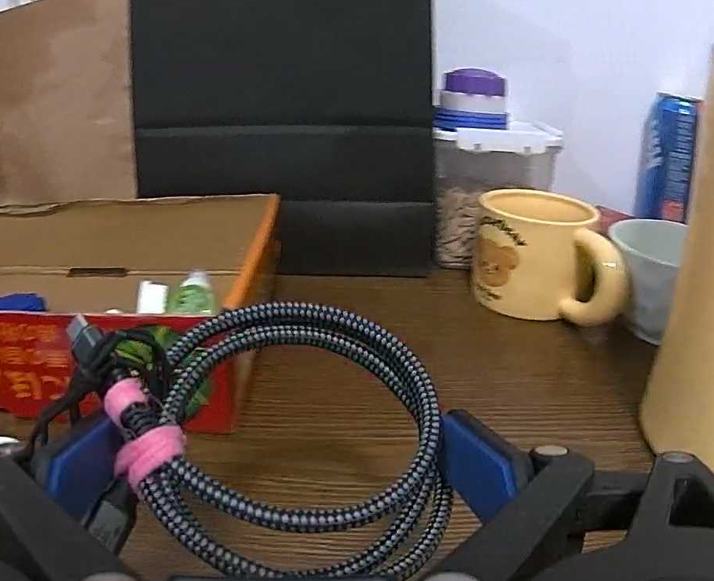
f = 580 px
- Quick one: point (136, 196) or point (111, 465), which is farther out from the camera?
- Point (136, 196).
- Is point (534, 21) or point (585, 316) the nearer one?
- Point (585, 316).
- From the viewpoint of this shot, is point (294, 556) under 99mm away?
- No.
